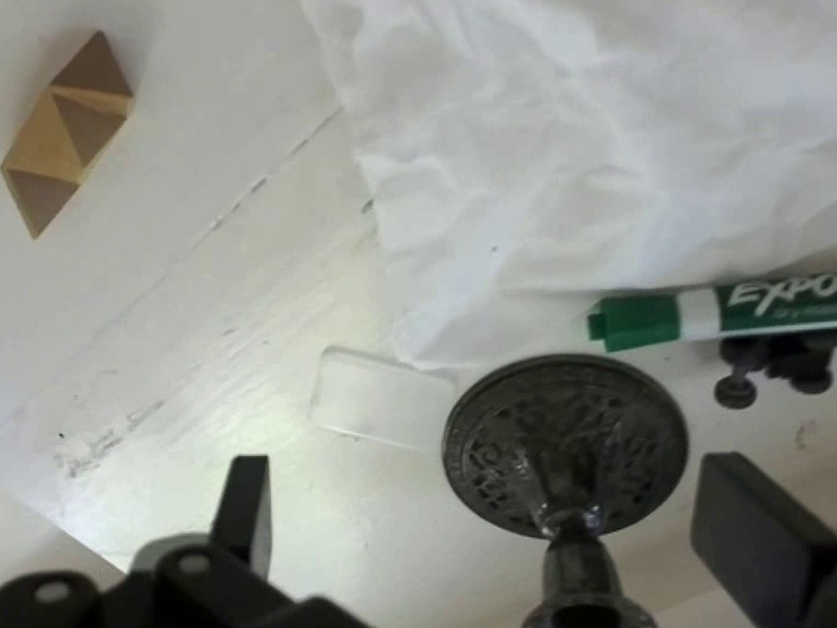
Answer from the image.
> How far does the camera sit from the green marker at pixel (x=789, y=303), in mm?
251 mm
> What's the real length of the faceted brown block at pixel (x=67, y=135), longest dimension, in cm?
5.8 cm
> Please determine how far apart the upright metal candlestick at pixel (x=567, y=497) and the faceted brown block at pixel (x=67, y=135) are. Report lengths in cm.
20.8 cm
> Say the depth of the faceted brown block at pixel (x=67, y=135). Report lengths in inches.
9.7 in
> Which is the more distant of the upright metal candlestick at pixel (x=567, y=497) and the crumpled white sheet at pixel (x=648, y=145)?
the upright metal candlestick
